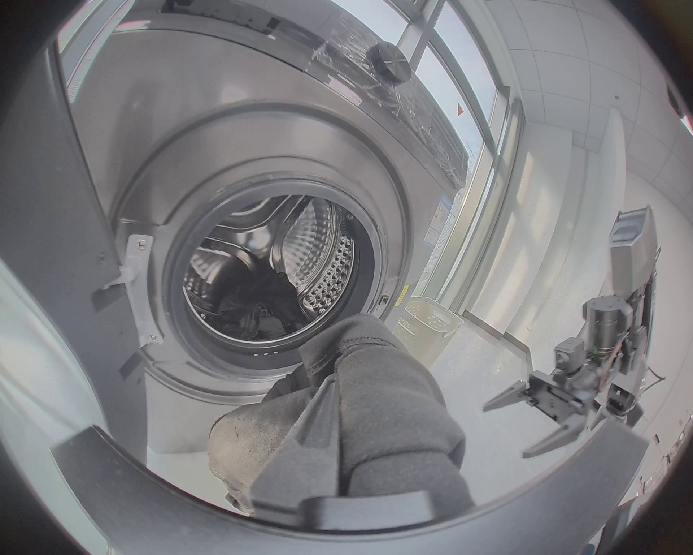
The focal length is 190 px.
The photo places pixel (219, 335) at a depth of 0.28 m.
The z-distance from the camera to pixel (294, 232) is 0.50 m.
Between pixel (464, 225) and pixel (320, 181), the one lying at greater depth is pixel (464, 225).
Pixel (475, 253) sits 1.90 m from the camera.
The nearer to the camera, of pixel (375, 263) and pixel (384, 127), is pixel (384, 127).
Pixel (464, 225) and pixel (475, 253) sit about 0.39 m from each other.
The actual distance between pixel (384, 127) and pixel (320, 181) is close to 0.11 m.
